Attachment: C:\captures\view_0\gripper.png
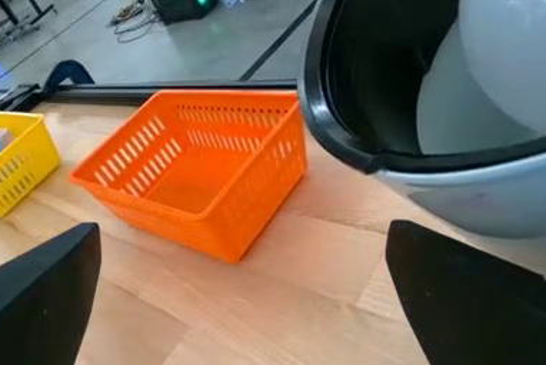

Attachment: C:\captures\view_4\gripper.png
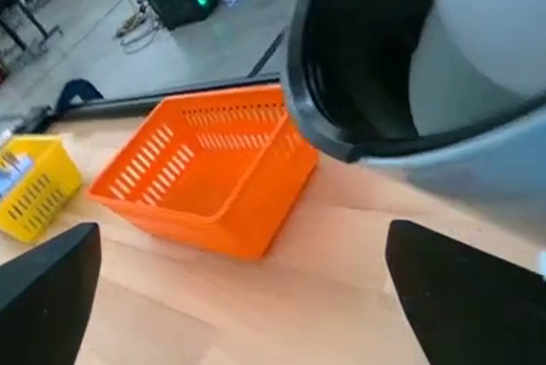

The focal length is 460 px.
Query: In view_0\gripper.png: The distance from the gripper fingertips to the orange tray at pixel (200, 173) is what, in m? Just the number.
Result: 0.261
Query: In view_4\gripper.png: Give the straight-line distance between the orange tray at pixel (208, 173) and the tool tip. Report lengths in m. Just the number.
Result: 0.268
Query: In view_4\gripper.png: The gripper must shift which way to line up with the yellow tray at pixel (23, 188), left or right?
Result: left
